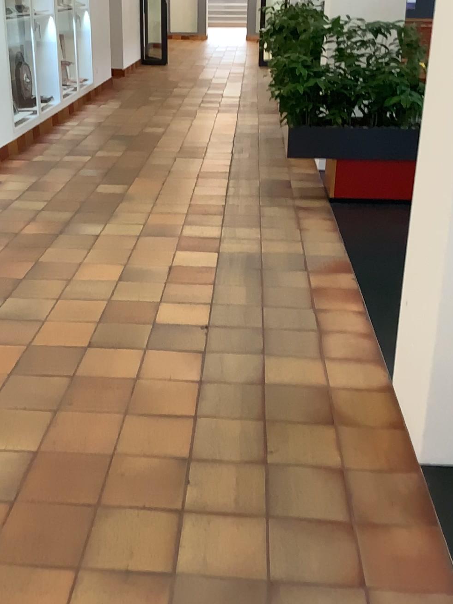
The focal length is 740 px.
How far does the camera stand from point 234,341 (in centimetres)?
331

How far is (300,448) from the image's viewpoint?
2.58 meters

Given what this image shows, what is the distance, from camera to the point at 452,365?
231 centimetres

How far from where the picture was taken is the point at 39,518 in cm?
220

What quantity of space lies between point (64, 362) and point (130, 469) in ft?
2.60

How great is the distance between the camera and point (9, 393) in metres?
2.83

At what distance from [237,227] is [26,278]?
1.47 m

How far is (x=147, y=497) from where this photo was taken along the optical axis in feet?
7.58

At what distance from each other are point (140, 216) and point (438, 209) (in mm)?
2908

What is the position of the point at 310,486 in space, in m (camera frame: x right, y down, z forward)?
(0.26, 0.58, 2.39)

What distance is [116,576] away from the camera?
2.00 metres

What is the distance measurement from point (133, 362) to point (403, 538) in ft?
4.39

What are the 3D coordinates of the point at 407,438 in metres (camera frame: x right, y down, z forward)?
(0.61, 0.46, 2.57)

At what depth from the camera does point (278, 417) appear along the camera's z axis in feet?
9.02

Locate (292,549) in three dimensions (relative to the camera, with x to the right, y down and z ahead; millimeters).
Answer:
(185, 688, 2134)

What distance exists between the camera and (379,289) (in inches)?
156
